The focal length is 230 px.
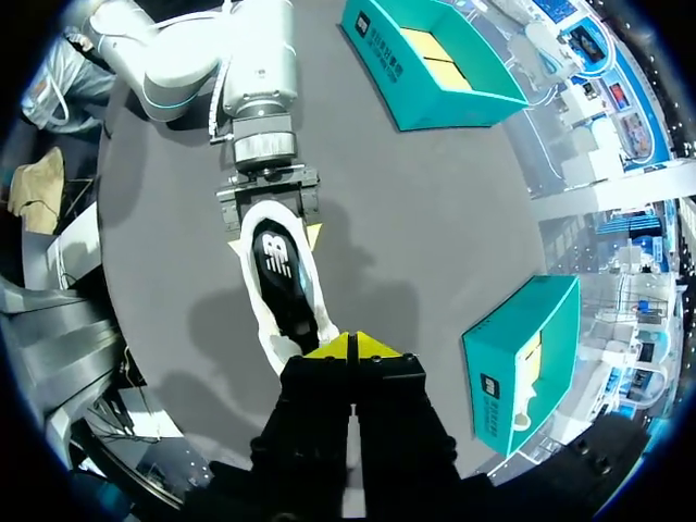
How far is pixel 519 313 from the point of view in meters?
0.358

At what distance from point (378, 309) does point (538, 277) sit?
0.434m

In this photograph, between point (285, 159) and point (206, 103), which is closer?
point (285, 159)

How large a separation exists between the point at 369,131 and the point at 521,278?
1.572 ft

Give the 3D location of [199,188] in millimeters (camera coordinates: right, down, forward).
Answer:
(-240, -97, 294)

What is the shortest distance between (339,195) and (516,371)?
0.407 meters

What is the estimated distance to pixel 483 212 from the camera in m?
0.423

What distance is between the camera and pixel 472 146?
0.429 meters

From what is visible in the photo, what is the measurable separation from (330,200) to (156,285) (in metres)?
0.321

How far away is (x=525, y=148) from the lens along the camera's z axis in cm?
49.0

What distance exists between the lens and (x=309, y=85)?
0.345 m

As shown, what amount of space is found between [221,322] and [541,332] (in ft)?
2.513

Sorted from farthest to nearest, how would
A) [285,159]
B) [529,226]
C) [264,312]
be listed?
[529,226] → [264,312] → [285,159]

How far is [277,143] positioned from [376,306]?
27.3cm

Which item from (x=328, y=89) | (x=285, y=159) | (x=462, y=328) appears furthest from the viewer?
(x=462, y=328)

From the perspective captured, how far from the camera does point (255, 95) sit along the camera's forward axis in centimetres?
19.7

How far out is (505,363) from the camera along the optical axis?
286mm

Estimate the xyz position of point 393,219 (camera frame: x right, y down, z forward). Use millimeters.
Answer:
(66, -52, 370)

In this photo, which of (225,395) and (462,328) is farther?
(462,328)

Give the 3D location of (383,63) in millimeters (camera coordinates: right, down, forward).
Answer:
(57, -349, 323)

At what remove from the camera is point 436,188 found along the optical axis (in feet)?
1.297

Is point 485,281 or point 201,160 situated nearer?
point 201,160

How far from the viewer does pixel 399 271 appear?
369mm
